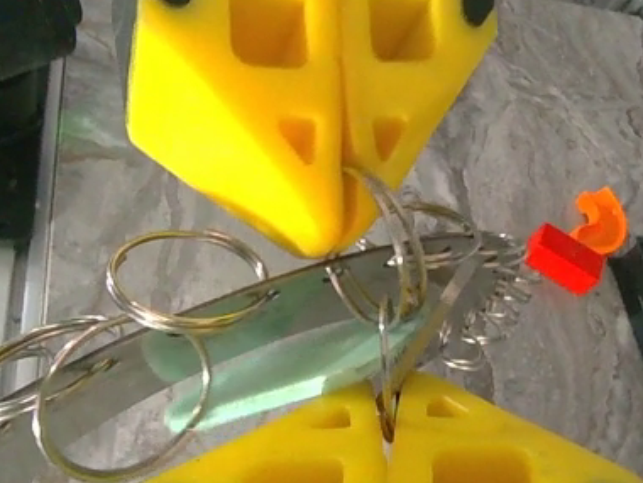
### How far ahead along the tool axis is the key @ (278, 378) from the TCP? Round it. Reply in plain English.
In the pointing direction, the distance still to close between the jaws and the key @ (278, 378) is 1cm.

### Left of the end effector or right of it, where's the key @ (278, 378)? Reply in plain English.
To grasp the key @ (278, 378), the jaws have to slide left.

